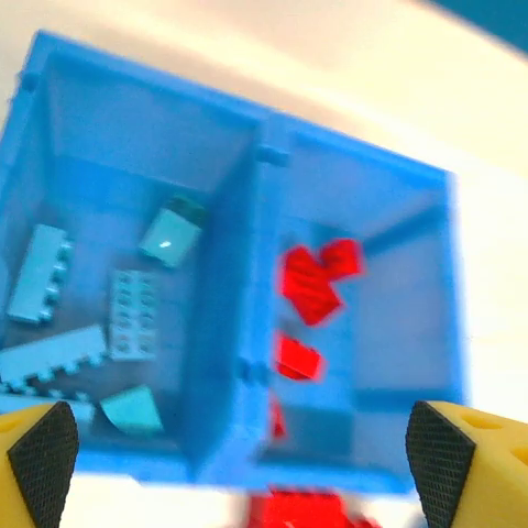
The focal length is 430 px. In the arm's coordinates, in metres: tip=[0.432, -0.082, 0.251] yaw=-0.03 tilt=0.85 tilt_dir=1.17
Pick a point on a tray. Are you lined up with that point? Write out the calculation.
Tray: at (250, 132)
Going straight down, the gripper lands at: (121, 415)
Offset right in the picture: about 0.064 m
Offset up in the picture: about 0.179 m
Picture right, in the arm's axes = (cos(yaw), sin(yaw)) = (cos(-0.03), sin(-0.03)) = (1.000, -0.030)
Picture up, in the arm's axes = (-sin(yaw), cos(yaw)) = (0.030, 1.000)
Move = offset right * picture right + offset up * picture up = 0.064 * (1.000, -0.030) + 0.179 * (0.030, 1.000) = (0.069, 0.177) m
Target = tip + move = (0.432, -0.082) + (0.069, 0.177) = (0.501, 0.095) m
Length of the move = sqrt(0.069^2 + 0.177^2) = 0.190 m
Lined up (within 0.02 m)? 0.190 >= 0.02, so no
